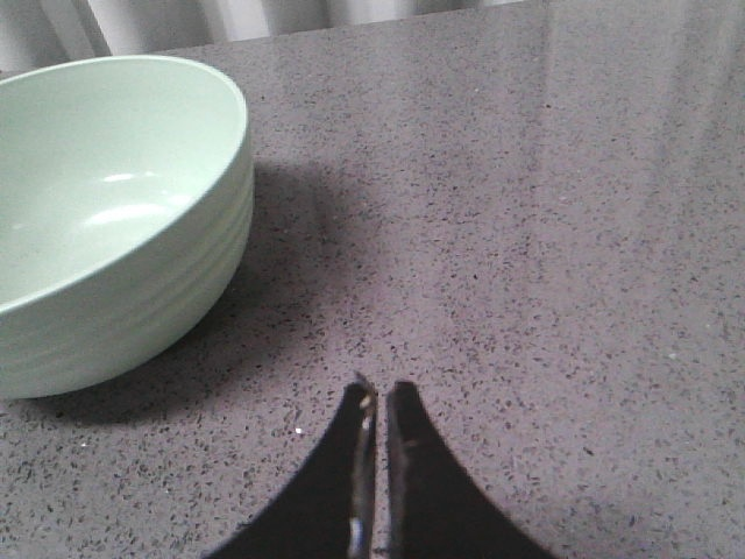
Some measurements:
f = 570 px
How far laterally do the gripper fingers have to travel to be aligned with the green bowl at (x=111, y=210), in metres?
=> left 0.155m
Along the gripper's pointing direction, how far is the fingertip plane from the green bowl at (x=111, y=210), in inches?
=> 9.2in
